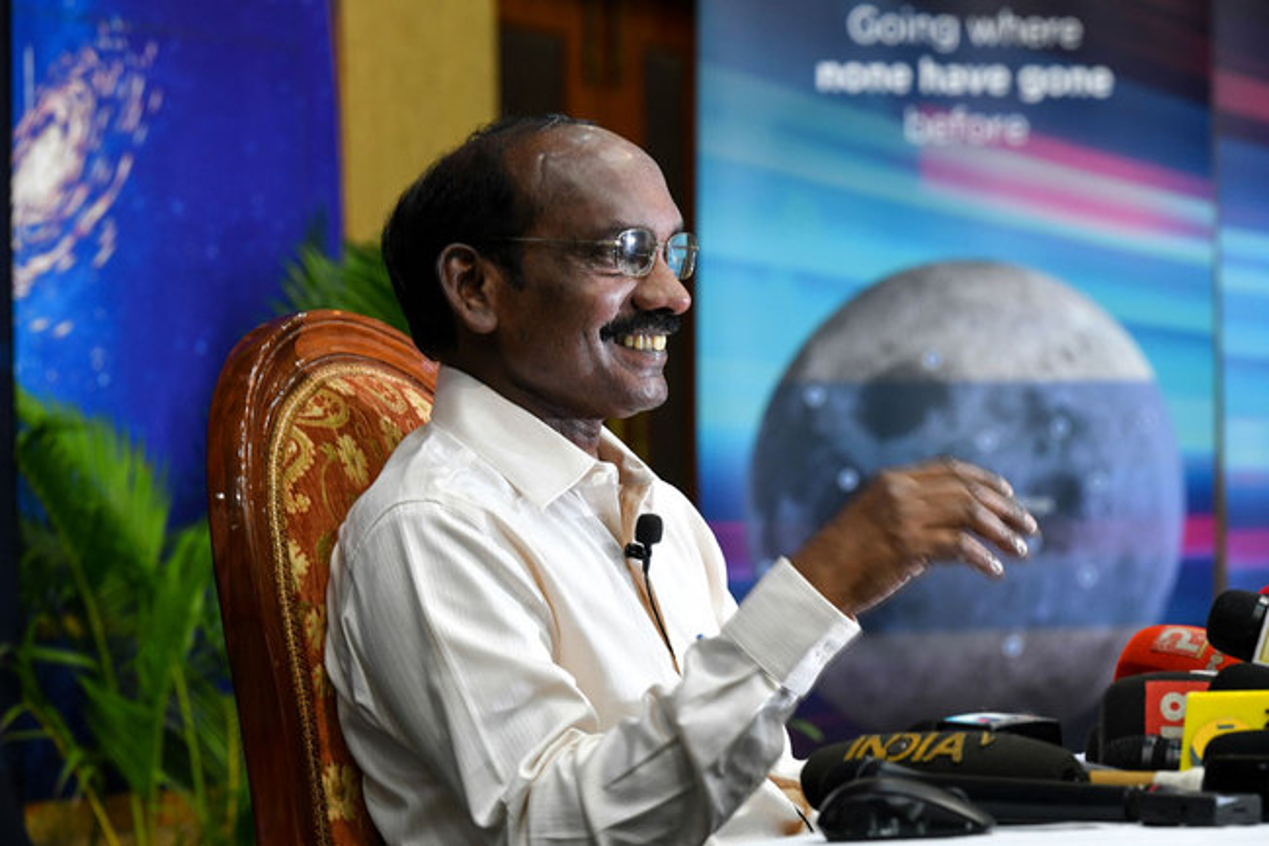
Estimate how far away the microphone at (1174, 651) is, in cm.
353.6
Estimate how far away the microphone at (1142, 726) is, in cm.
336.3
